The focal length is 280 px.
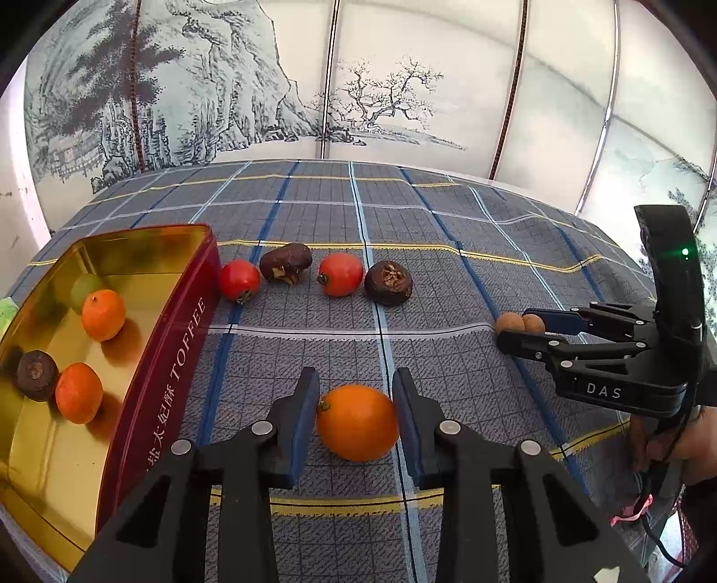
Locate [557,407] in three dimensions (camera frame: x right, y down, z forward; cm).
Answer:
(14.0, 7.1, 14.6)

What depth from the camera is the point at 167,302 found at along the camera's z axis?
118mm

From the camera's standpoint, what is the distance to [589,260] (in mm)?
280

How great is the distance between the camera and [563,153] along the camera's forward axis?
0.625 meters

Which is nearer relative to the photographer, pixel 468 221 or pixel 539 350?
pixel 539 350

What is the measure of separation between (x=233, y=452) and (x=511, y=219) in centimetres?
44.3

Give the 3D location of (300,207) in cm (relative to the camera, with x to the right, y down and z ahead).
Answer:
(-6.9, -11.9, 31.9)

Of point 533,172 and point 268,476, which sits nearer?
point 268,476

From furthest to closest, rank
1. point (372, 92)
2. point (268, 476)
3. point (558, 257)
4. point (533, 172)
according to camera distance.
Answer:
point (533, 172) → point (372, 92) → point (558, 257) → point (268, 476)

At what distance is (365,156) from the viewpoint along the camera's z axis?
638mm

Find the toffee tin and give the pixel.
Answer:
(157, 381)

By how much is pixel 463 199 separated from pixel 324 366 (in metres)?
0.374

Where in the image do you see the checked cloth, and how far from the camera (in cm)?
(448,224), 32.9 cm

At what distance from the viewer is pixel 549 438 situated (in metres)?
0.129

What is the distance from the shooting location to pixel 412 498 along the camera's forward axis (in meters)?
0.109

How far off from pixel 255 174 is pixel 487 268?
393 millimetres

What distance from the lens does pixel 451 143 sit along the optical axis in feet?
2.038

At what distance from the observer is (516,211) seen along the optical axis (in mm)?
367

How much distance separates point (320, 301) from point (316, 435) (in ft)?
0.330
